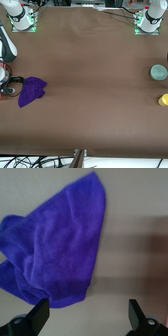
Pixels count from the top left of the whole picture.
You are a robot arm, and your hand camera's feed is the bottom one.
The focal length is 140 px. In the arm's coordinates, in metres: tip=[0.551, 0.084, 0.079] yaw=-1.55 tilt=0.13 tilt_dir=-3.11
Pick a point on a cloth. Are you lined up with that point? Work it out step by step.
Cloth: at (56, 252)
Going straight down, the gripper lands at: (92, 277)
Gap right in the picture: about -0.053 m
Gap up in the picture: about 0.047 m
Picture right, in the arm's axes = (cos(yaw), sin(yaw)) = (cos(-1.55), sin(-1.55)) = (0.021, -1.000)
Picture up, in the arm's axes = (-sin(yaw), cos(yaw)) = (1.000, 0.021)
Move = gap right * picture right + gap up * picture up = -0.053 * (0.021, -1.000) + 0.047 * (1.000, 0.021) = (0.046, 0.054) m
Target = tip + move = (0.551, 0.084) + (0.046, 0.054) = (0.597, 0.138) m
Distance to move = sqrt(0.046^2 + 0.054^2) = 0.071 m
Lined up (within 0.02 m)? 0.071 >= 0.02, so no
